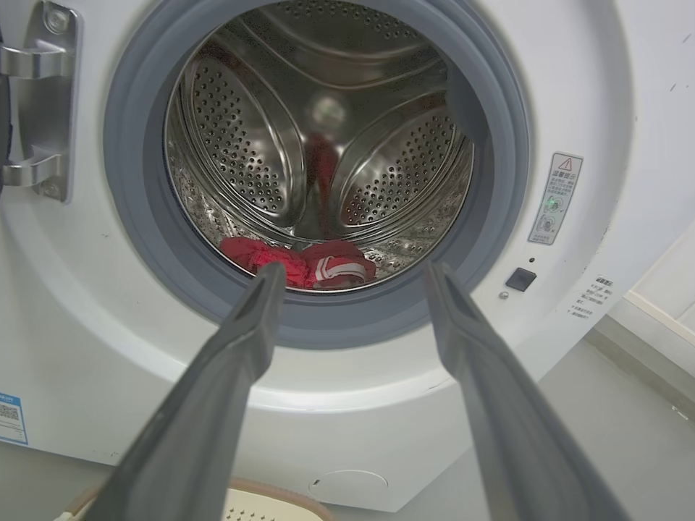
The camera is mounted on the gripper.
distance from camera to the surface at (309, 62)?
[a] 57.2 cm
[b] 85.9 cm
a
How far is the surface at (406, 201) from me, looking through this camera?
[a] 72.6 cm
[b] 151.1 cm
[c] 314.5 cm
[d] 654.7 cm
a
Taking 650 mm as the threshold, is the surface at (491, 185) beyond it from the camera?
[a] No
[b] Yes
a
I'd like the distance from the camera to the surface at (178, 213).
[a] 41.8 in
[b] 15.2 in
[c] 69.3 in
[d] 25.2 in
b
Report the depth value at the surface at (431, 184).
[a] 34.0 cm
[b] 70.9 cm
b
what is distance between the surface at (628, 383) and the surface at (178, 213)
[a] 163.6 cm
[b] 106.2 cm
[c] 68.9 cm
a
